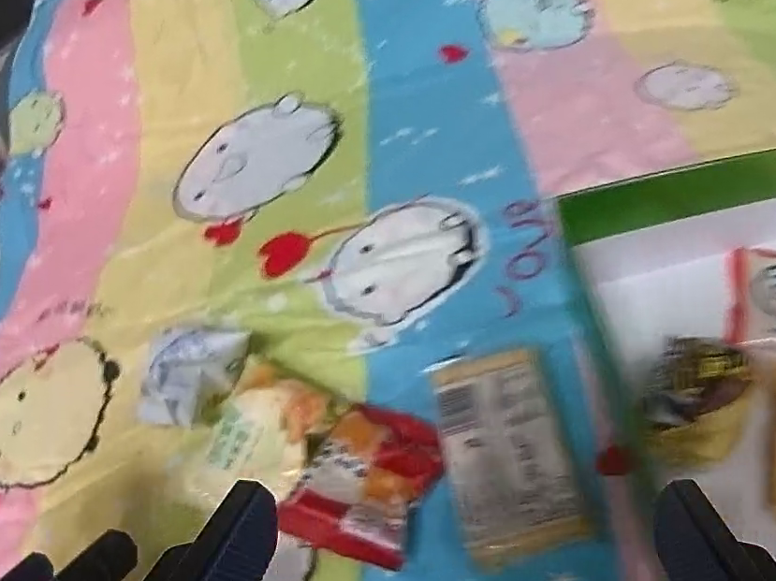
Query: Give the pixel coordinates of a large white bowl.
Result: I'd need a view that shows the large white bowl, and this one doesn't.
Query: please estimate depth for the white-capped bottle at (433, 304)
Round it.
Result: This image doesn't seem to have a white-capped bottle in it.
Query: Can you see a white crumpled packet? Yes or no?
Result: yes
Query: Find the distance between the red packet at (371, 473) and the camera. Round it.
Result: 10 inches.
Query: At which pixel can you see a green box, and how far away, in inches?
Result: (708, 180), 11 inches
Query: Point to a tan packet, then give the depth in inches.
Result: (510, 451), 10 inches
